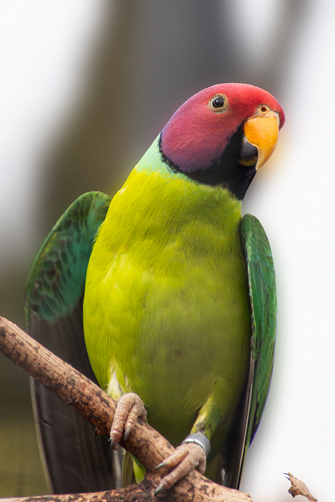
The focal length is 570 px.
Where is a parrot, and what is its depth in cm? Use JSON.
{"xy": [166, 297], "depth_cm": 16.1}
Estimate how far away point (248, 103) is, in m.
0.161
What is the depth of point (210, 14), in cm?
23.2
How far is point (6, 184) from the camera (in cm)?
23.0
